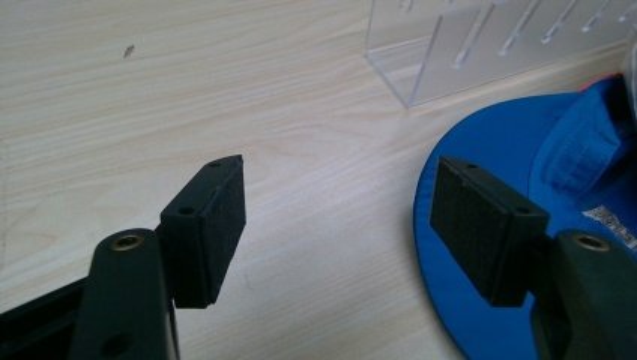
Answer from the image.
Which one's nearer, point (245,152) or point (238,254)? point (238,254)
Give the 3D distance separating point (495,195) and point (45,332). [cm] Leave out the unit. 10.0
does point (328,314) sit closer to the lens than point (495,195) does no
Calculate the distance from point (245,152) to point (328,314). [cm] Leave out the unit. 10.6
What's the camera depth reading for point (45,332) (cm)? Leave out the unit. 6.1
what is distance of point (311,162) to the camera
[cm] Leave out the unit. 19.9
Please tell me the depth of point (209,62) as seen from the camera. [cm] Leave out the unit. 24.5
Work out how far point (311,162) is from point (238,254). [cm] Leave out the unit. 6.9
